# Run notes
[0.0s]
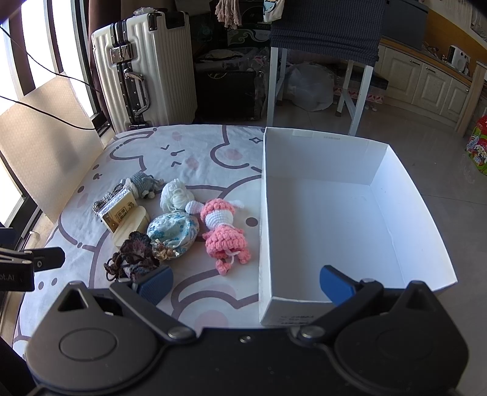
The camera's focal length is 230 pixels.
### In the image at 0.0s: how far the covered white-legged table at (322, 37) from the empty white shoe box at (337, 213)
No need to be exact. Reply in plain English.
Around 75cm, point to point.

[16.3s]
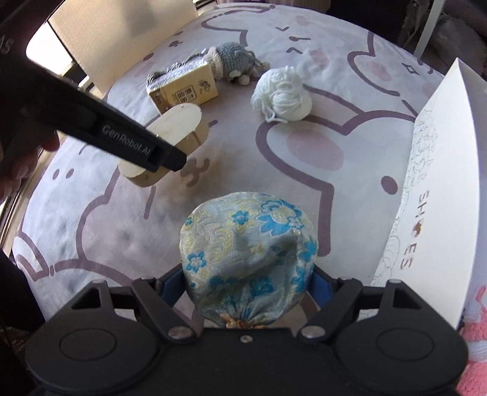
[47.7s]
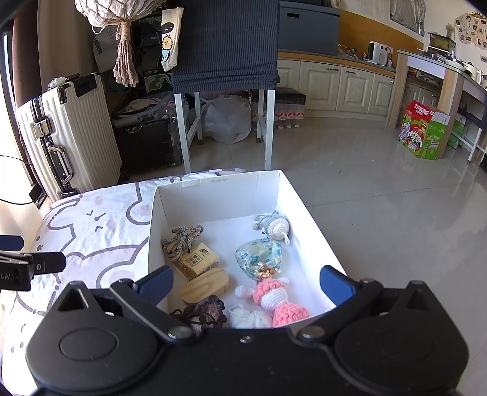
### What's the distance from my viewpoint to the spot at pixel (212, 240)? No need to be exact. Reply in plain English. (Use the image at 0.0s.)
Depth: 32cm.

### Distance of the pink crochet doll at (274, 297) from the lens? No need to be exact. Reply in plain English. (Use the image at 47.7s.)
Estimated at 33cm.

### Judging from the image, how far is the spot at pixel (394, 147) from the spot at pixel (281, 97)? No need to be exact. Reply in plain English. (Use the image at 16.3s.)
Somewhere around 14cm.

